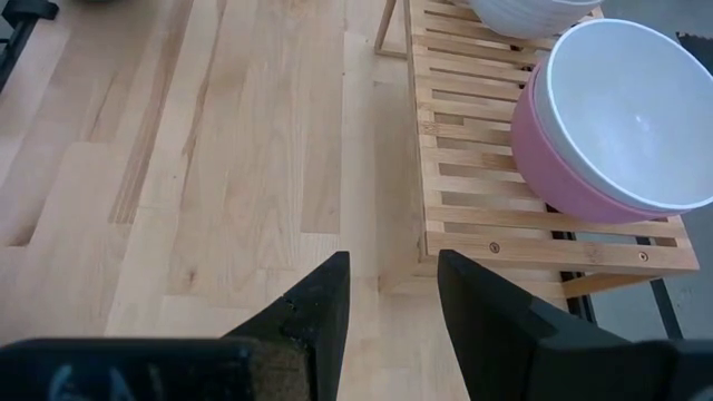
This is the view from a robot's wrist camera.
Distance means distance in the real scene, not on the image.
<question>How far is the point at (201,116) located from the point at (682,108)?</question>
<answer>499 millimeters</answer>
<question>I want to know how far the point at (233,262) is from the camera.</question>
<answer>405 millimeters</answer>
<question>Estimate the distance from the camera to the point at (661,291).</question>
<answer>1470 millimeters</answer>
<question>Distance between the point at (146,209) and the point at (233,262) please</question>
<answer>118 millimeters</answer>
